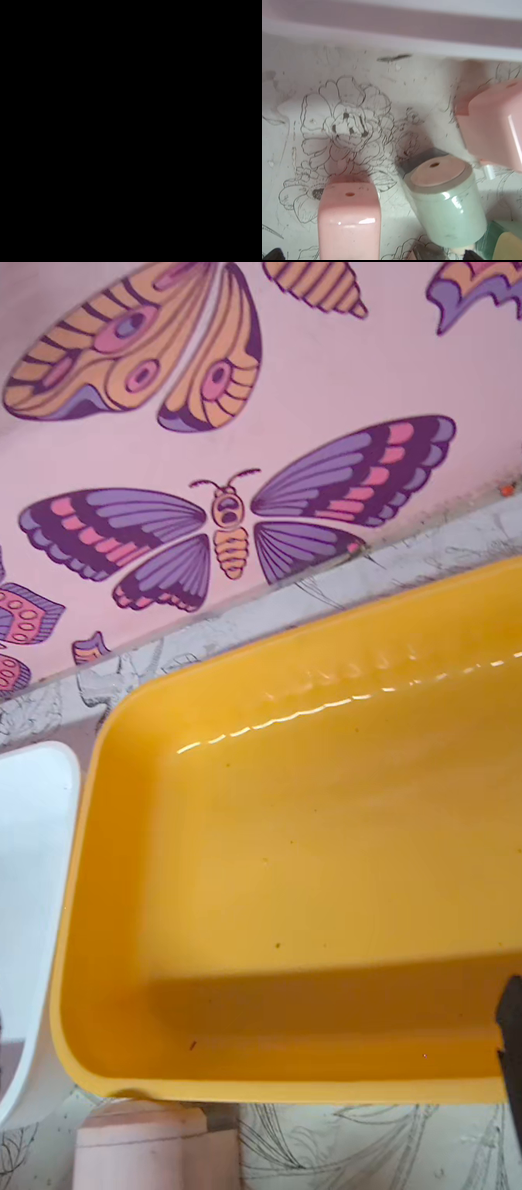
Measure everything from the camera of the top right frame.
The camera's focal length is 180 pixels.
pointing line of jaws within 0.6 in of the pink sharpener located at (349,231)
nope
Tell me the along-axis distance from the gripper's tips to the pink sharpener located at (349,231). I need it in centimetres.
4.4 cm
